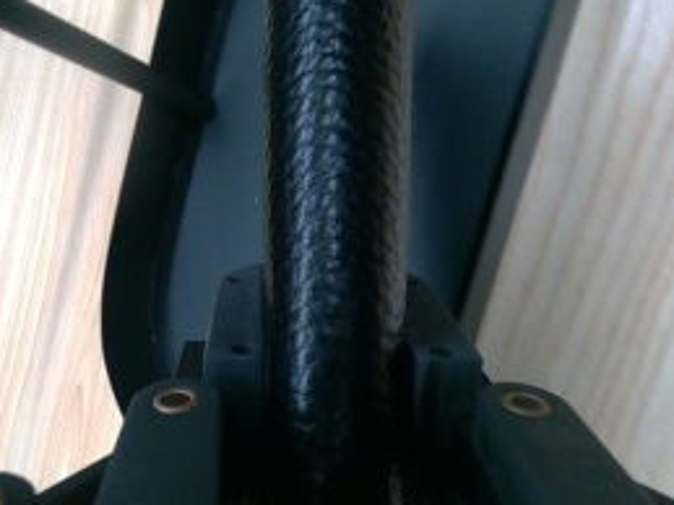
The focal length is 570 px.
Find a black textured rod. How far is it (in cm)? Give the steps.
Location: (337, 165)
Endpoints: (266, 280), (404, 281)
Size in pixels = sqrt((404 - 266)^2 + (281 - 280)^2) = 138 px
Real size: about 2.0 cm
Distance from the camera = focal length * real size / size in pixels = 570 * 2.0 / 138 = 8.3 cm
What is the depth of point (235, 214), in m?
0.25
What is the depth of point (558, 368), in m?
0.17
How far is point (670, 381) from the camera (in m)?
0.15
